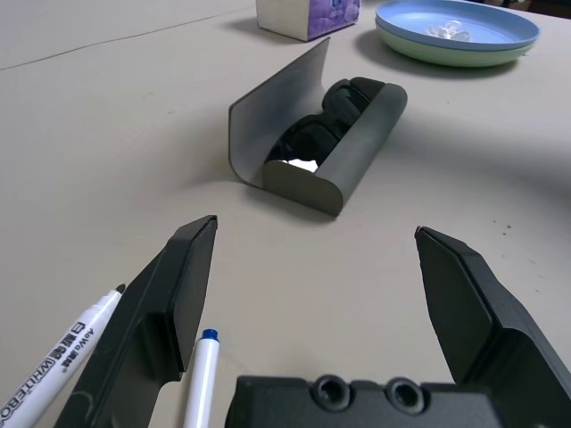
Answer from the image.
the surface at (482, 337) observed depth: 8.1 centimetres
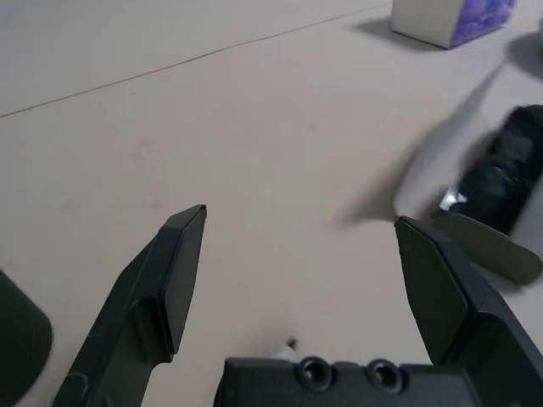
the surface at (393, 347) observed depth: 16.0 centimetres
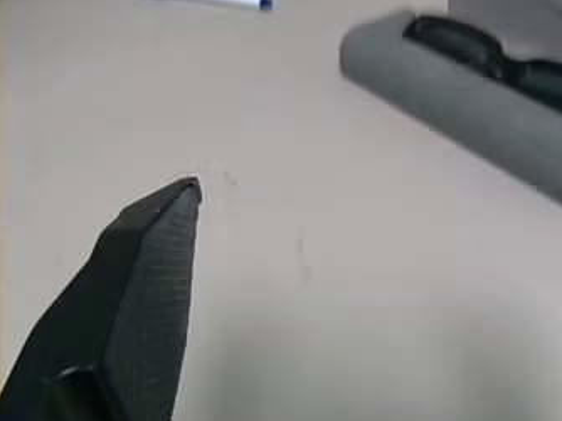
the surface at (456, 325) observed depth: 23.6 centimetres
